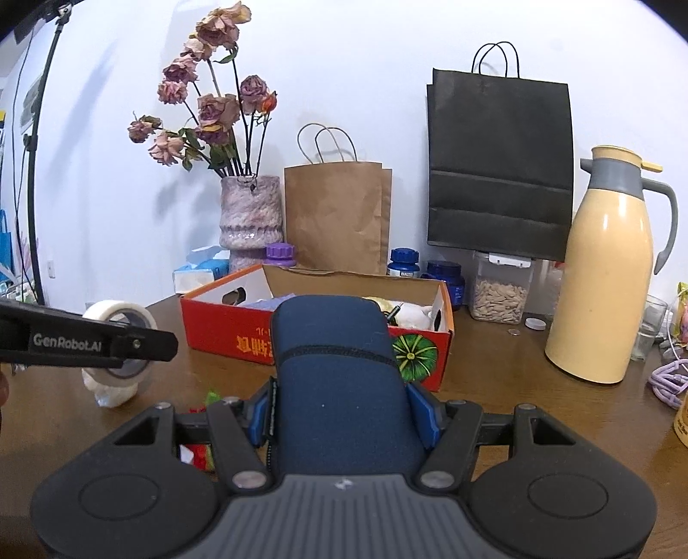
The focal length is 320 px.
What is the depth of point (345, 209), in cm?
56.7
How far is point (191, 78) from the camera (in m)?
0.413
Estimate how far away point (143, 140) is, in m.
0.548
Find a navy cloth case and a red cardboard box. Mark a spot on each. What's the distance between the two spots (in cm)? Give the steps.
Navy cloth case: pixel (345, 418), depth ~ 10.8 cm
Red cardboard box: pixel (218, 327), depth ~ 36.3 cm
Gap in the image plane ~ 15.3 cm
Depth gap = 36.3 - 10.8 = 25.5 cm
Straight-line distance = sqrt(gap in the image plane**2 + depth gap**2) = sqrt(15.3**2 + 25.5**2) = 29.7 cm
